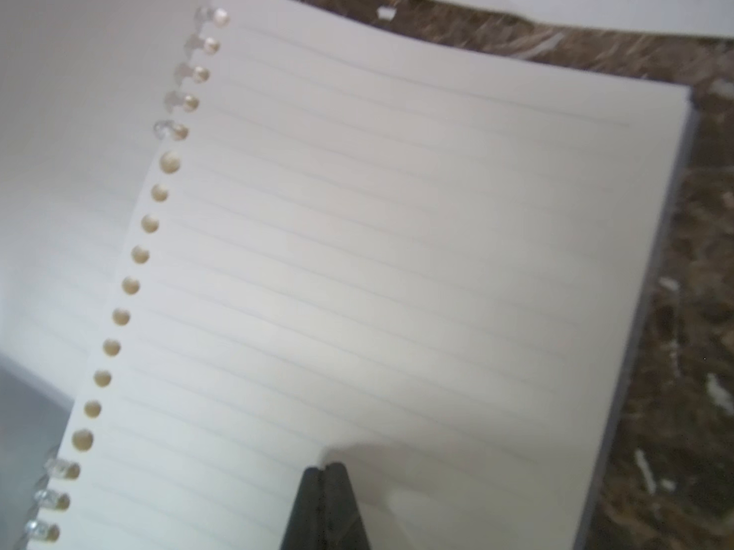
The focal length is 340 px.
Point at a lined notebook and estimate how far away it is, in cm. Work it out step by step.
Location: (384, 262)
Opposite edges: (114, 275), (612, 408)
Size in pixels = sqrt((612 - 114)**2 + (408 - 275)**2) = 515 px
Actual size ~ 15.7 cm
Distance from the camera = focal length * actual size / size in pixels = 340 * 15.7 / 515 = 10.4 cm
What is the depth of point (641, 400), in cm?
9.1
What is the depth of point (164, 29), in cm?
12.7
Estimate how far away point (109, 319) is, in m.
0.115
